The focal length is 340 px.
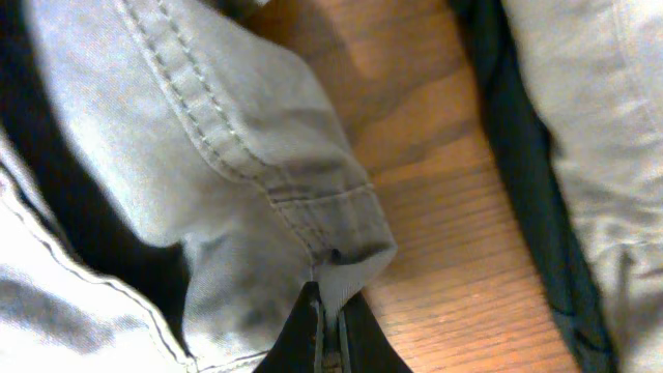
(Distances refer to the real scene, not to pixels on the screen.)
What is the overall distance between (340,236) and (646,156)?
97mm

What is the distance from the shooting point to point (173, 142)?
0.130 meters

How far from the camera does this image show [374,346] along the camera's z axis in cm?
6.2

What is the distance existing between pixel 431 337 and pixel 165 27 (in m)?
0.156

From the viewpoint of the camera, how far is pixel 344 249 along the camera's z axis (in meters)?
0.129

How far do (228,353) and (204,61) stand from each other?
0.113 m

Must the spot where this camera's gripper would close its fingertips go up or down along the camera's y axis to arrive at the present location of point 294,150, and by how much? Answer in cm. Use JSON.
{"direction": "up", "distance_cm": 4.8}

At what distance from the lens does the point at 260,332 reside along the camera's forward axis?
13.1cm

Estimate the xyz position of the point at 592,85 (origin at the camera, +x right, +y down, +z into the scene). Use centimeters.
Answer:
(7.7, -2.9, 9.7)

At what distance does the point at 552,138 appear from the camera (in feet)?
0.351

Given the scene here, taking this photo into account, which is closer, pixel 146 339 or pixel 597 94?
pixel 597 94

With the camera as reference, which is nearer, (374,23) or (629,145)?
(629,145)

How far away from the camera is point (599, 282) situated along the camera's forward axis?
11.3cm

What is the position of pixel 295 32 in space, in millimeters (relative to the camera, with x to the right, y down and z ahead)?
(-13, -59, 130)

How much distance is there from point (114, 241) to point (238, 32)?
9.7 cm

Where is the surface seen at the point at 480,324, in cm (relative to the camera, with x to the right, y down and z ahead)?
(5.9, 5.5, 13.1)

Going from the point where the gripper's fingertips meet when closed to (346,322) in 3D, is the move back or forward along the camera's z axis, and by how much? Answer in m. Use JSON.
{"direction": "back", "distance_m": 0.022}

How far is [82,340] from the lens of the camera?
13.6 cm

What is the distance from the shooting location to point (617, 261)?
105 millimetres

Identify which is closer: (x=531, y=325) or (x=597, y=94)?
(x=597, y=94)

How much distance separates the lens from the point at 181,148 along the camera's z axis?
0.427 ft

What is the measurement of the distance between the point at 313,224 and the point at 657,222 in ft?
0.345

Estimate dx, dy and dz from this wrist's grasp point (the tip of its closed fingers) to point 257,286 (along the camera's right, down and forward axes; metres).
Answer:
(-0.028, 0.005, 0.036)

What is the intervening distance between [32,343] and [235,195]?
101 mm

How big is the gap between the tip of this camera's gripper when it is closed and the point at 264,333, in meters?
0.049
